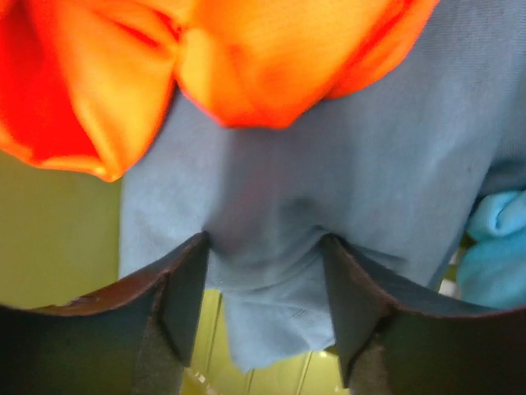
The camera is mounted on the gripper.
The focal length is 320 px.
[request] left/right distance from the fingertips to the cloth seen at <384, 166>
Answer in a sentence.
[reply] I need to move sideways to line up with the cloth seen at <384, 166>, and the move is 44 mm right.
